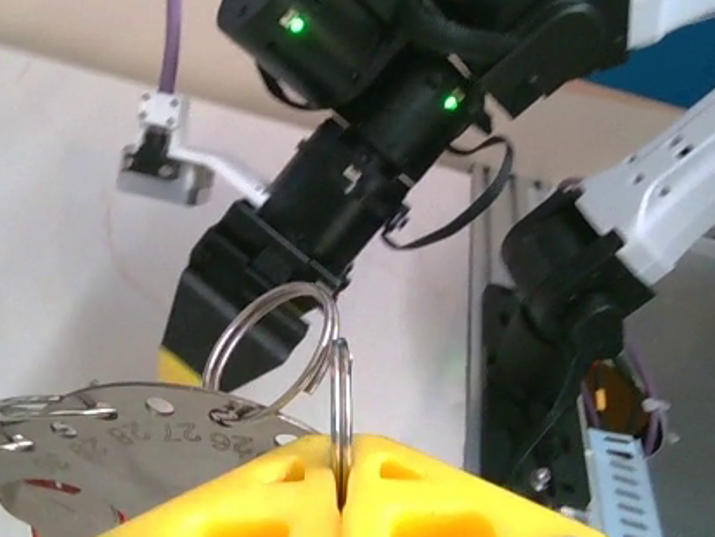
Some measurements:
the depth at the surface at [321, 137] in cm?
The surface at [321, 137] sits about 30.4cm away.
the depth at the surface at [703, 366] in cm?
The surface at [703, 366] sits about 58.8cm away.
the depth at the surface at [610, 437] in cm?
The surface at [610, 437] sits about 50.3cm away.
the depth at the surface at [560, 14] in cm?
The surface at [560, 14] sits about 26.9cm away.
the depth at the surface at [270, 342] in cm?
The surface at [270, 342] sits about 29.6cm away.
the depth at the surface at [383, 56] in cm?
The surface at [383, 56] sits about 27.2cm away.
